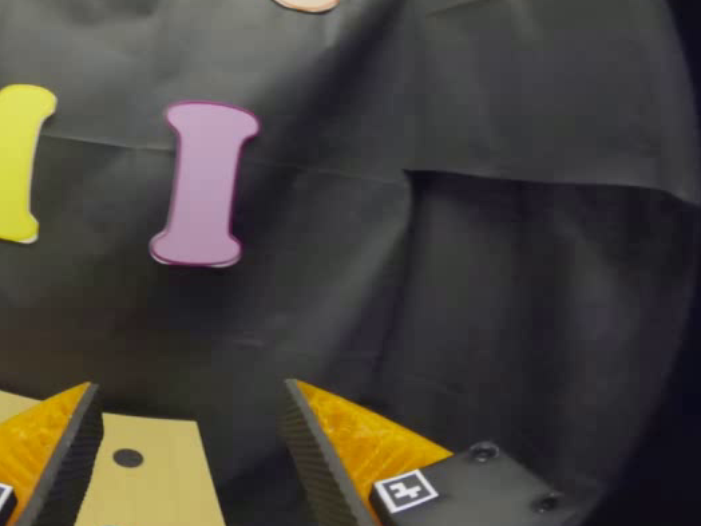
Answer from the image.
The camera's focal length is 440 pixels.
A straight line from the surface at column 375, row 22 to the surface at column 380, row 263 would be 23 in long.
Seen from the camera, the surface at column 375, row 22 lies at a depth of 33 in.
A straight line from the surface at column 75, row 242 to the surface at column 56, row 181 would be 5 in long.
